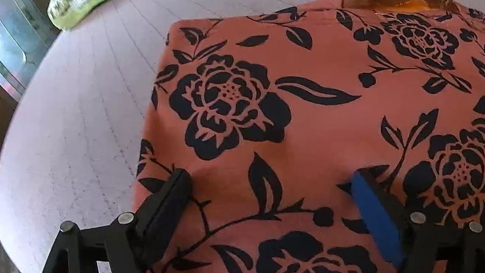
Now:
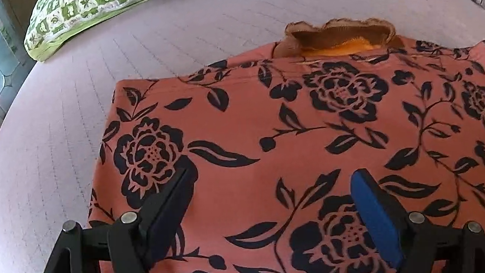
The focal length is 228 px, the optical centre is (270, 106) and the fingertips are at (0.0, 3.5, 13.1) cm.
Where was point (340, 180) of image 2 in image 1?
[440, 119]
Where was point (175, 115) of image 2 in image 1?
[252, 51]
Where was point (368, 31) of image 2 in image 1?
out of view
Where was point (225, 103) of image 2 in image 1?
[309, 42]
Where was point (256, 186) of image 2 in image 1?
[361, 125]
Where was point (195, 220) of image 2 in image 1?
[293, 166]
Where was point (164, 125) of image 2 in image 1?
[240, 61]
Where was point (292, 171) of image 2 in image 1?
[394, 109]
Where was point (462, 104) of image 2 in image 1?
out of view
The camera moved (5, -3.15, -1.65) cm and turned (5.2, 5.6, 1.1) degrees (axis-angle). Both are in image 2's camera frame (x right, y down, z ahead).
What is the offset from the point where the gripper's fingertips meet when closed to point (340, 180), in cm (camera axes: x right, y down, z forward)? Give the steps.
Match in image 1: (440, 119)
Lens distortion: too large to triangulate
Depth ~ 14.0 cm
Right of the camera ~ 4.6 cm
Down from the camera ~ 4.8 cm
From the fingertips = (right, down, depth) - fingertips = (4.6, 4.8, 14.0) - (0.0, 3.5, 13.1) = (4.6, 1.3, 0.9) cm
Between the fingers? maybe
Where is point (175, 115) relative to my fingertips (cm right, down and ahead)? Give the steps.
Match in image 1: (252, 51)
Lens distortion: too large to triangulate
Depth ~ 18.0 cm
Right of the camera ~ -8.0 cm
Down from the camera ~ 0.7 cm
From the fingertips = (right, down, depth) - fingertips = (-8.0, 0.7, 18.0) - (0.0, 3.5, 13.1) = (-8.0, -2.8, 4.9) cm
Between the fingers? no
